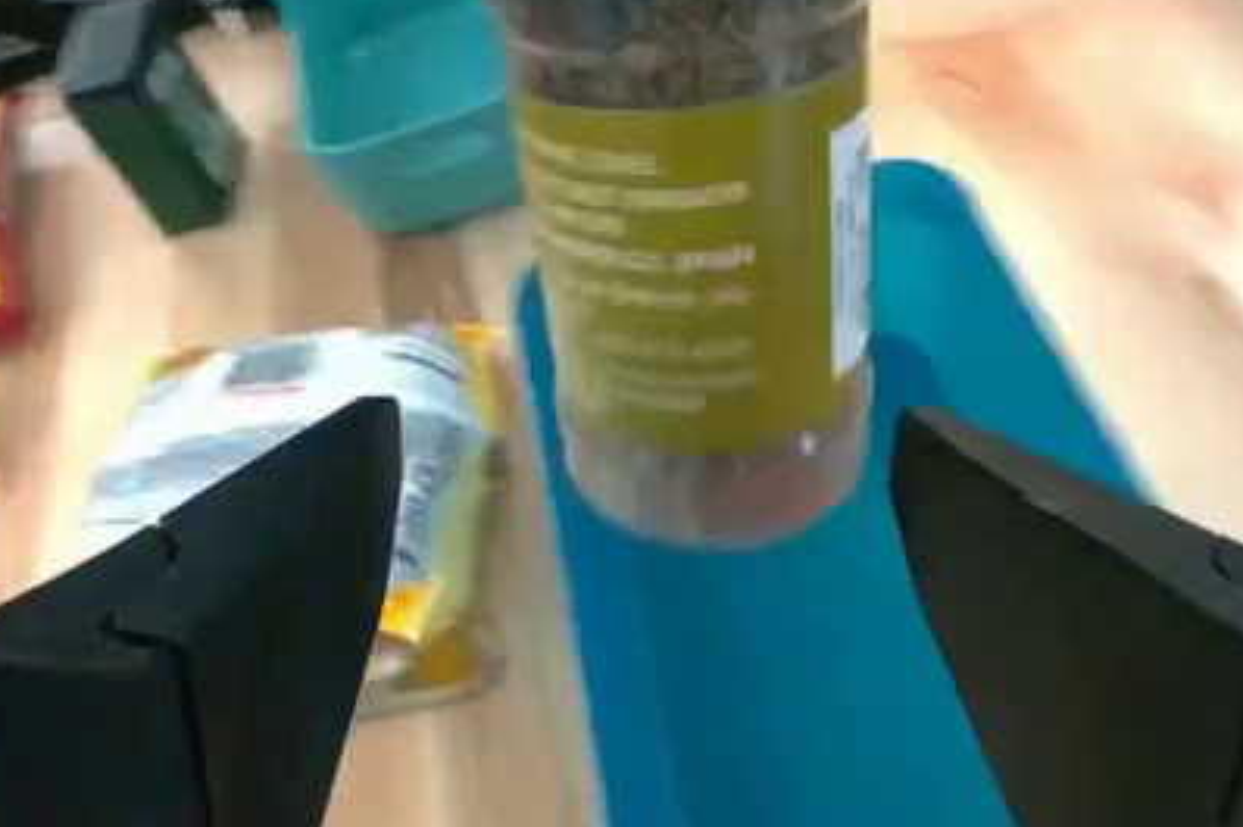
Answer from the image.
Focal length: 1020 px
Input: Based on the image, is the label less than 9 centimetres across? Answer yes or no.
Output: yes
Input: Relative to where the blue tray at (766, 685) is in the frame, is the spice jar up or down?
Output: up
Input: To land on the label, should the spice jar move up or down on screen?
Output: down
